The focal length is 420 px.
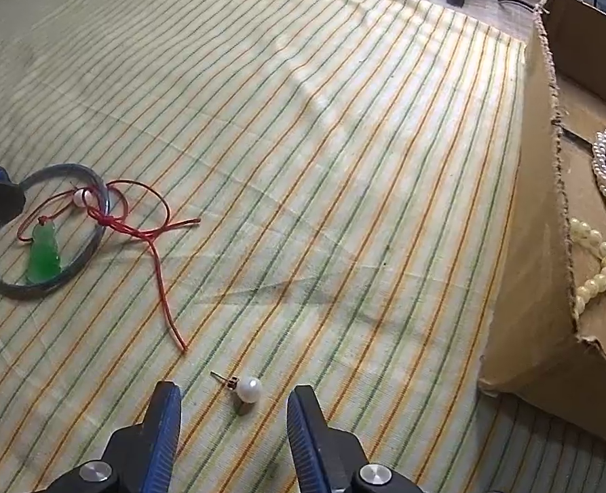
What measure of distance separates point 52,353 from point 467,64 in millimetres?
278

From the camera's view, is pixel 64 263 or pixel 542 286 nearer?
pixel 542 286

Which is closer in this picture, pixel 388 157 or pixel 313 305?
pixel 313 305

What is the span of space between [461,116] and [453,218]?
72 mm

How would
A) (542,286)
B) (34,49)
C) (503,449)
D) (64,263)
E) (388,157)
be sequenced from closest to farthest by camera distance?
(542,286) → (503,449) → (64,263) → (388,157) → (34,49)

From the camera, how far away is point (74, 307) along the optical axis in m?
0.14

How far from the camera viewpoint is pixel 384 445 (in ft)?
0.42

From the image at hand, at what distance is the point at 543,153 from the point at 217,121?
0.15 metres

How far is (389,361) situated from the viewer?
0.14 m

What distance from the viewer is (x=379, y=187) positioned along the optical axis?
0.587 ft

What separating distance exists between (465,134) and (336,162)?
0.250 feet

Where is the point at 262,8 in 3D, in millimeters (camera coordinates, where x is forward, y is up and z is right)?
(258, 167, -21)

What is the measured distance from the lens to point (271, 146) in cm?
18.8

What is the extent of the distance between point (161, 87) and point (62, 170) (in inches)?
2.83

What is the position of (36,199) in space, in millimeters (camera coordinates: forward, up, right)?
(170, 25, -125)

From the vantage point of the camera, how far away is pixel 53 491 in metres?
0.06

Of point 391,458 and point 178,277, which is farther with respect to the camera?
point 178,277

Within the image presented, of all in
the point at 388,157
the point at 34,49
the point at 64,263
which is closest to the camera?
the point at 64,263

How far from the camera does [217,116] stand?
0.647ft

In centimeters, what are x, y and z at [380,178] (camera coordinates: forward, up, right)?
(18.2, 3.0, 3.5)

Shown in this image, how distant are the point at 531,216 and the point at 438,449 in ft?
0.28

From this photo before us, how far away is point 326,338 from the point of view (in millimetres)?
146

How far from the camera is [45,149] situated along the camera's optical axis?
0.610ft
